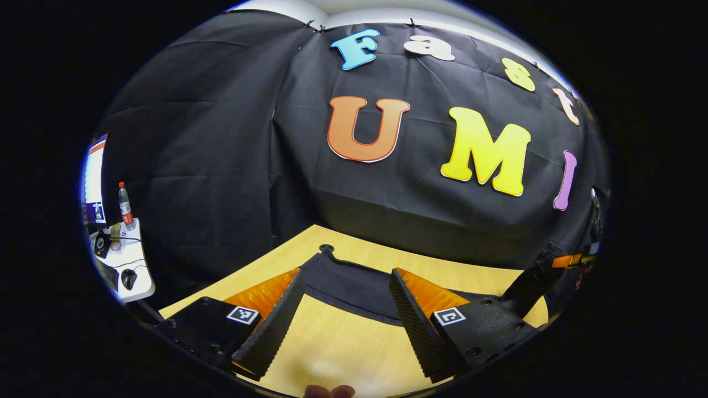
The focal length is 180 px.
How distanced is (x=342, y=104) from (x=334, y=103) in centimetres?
3.8

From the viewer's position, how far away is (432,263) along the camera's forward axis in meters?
0.578

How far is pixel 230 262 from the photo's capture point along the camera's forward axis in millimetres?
688

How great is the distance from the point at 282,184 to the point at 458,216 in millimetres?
750

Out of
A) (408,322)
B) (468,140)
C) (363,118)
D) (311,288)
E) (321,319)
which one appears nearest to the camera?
(408,322)

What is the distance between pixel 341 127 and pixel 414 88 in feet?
1.129

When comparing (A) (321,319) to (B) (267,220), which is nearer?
(A) (321,319)

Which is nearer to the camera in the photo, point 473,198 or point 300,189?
point 473,198

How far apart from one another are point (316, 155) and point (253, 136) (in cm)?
31.8

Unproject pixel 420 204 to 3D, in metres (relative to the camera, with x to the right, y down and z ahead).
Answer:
(0.238, 0.005, 0.589)

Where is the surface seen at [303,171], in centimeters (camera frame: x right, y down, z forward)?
(-20.8, -15.2, 71.1)

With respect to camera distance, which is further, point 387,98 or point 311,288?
point 387,98

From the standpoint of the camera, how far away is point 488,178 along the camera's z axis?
1.573 ft

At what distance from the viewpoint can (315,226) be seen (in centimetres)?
74.1

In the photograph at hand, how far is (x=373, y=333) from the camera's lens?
280mm

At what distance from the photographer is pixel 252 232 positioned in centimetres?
74.8

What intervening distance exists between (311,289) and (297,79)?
0.937 m

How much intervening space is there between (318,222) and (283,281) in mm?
682

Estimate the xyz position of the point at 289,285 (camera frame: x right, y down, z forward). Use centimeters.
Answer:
(-4.7, 6.9, 11.1)

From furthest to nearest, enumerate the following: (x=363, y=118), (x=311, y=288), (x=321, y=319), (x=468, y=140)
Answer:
(x=363, y=118)
(x=468, y=140)
(x=311, y=288)
(x=321, y=319)

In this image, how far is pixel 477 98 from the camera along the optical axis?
0.414m

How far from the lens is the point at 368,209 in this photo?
0.656m

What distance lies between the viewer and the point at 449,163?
0.519m
